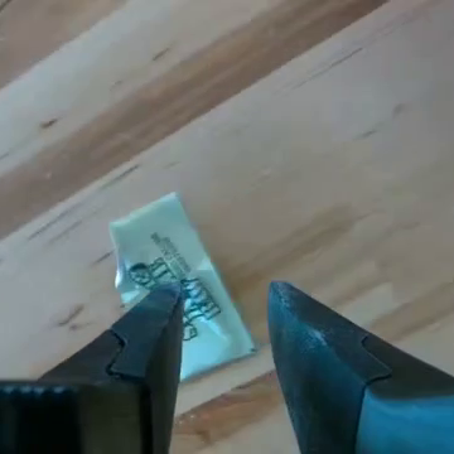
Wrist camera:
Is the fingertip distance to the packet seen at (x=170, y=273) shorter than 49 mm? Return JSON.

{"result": true}

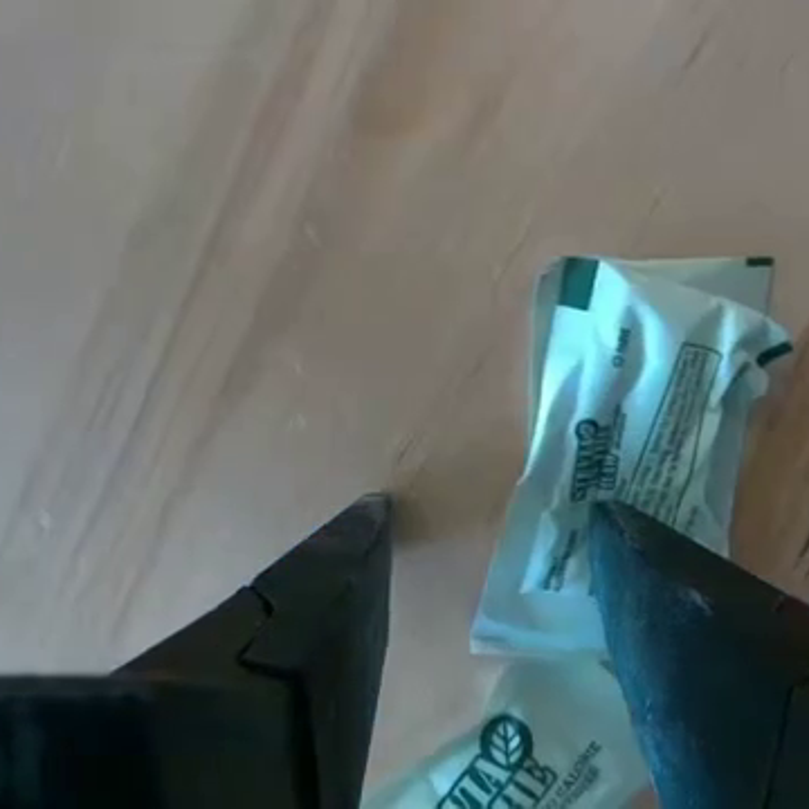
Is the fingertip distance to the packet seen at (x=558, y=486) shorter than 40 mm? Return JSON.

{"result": true}

